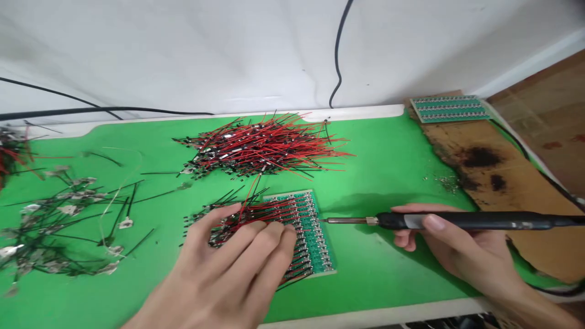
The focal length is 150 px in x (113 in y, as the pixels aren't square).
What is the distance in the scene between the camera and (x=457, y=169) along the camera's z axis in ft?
0.74

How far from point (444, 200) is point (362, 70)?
29.0cm

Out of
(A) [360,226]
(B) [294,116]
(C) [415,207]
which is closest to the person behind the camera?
(C) [415,207]

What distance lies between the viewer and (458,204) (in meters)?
0.21

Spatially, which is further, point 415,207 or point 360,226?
point 360,226

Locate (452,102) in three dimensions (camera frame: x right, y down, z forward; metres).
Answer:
(0.289, -0.148, 0.260)

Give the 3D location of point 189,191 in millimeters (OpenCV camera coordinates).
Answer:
(-145, 50, 210)

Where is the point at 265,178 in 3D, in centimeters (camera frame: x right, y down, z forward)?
(-3.9, 2.7, 22.4)

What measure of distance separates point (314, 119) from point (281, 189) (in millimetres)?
174

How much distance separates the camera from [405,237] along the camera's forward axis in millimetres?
156

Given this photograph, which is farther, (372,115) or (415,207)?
(372,115)

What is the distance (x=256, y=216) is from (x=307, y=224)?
0.07 meters

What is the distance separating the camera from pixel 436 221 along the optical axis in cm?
12.9

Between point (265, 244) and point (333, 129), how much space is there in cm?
23.7

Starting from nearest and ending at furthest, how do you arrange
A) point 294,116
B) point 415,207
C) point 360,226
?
point 415,207 < point 360,226 < point 294,116

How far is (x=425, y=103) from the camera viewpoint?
0.26 metres

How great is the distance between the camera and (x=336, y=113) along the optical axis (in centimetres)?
26.6

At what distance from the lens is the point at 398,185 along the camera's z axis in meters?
0.22

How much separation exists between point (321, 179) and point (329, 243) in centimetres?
11.2

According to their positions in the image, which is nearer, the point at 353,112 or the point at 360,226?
the point at 360,226

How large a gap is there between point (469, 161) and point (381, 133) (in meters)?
0.14

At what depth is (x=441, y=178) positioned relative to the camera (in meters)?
0.23

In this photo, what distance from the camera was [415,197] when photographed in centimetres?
21.4
